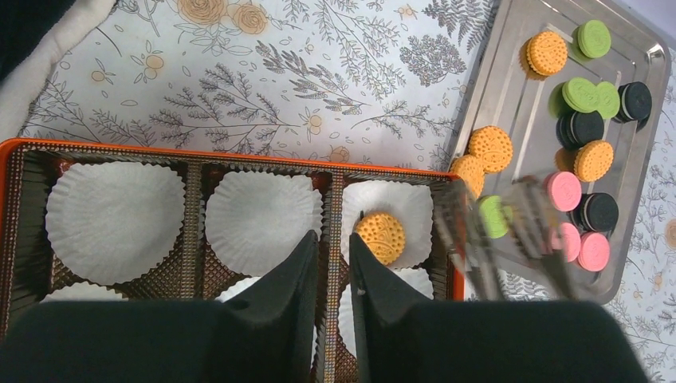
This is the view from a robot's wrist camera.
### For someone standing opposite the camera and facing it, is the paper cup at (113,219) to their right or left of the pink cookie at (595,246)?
right

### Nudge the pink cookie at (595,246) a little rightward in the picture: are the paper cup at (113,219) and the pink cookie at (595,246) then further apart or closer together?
further apart

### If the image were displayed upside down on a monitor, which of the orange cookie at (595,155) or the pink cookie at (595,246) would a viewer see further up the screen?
the pink cookie

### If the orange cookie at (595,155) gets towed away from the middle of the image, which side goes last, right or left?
left

